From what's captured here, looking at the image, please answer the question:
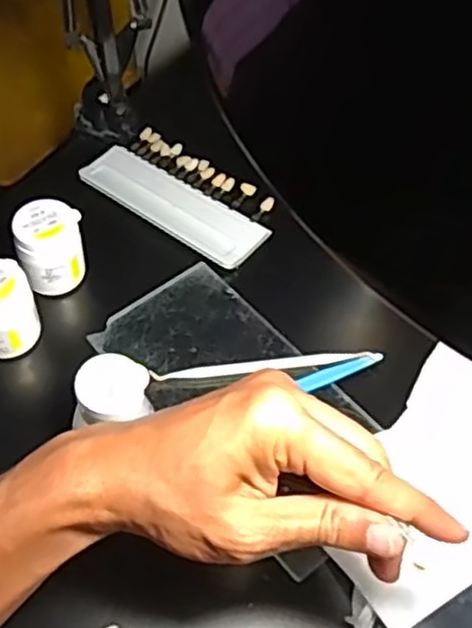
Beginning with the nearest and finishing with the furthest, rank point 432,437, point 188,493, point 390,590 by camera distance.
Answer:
1. point 188,493
2. point 390,590
3. point 432,437

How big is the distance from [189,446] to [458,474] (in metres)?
0.192

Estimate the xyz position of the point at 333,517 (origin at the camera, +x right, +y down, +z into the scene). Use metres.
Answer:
(0.036, 0.081, 0.287)

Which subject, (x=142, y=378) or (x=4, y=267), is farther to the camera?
(x=4, y=267)

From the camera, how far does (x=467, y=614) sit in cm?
37.0

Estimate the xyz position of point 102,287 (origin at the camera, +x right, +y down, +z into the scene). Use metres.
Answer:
(-0.102, -0.020, 0.521)

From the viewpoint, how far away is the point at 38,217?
0.456 metres

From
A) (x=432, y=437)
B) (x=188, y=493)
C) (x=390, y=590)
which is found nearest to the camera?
(x=188, y=493)

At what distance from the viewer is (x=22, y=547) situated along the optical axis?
29.1 centimetres

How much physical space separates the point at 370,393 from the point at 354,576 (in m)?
0.115

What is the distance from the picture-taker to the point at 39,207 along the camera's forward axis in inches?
18.07

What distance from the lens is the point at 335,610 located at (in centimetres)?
37.8

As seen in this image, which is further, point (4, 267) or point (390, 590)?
point (4, 267)

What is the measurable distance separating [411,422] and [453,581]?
0.093 metres

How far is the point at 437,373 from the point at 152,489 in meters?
0.212

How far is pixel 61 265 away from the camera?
463 millimetres

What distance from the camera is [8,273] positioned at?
42.3 centimetres

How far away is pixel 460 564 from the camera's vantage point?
37.7 centimetres

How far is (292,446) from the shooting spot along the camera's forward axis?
0.917 feet

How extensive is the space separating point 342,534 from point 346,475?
25mm

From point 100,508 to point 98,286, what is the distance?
258 mm

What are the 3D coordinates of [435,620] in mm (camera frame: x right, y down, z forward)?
(95, 151, 366)
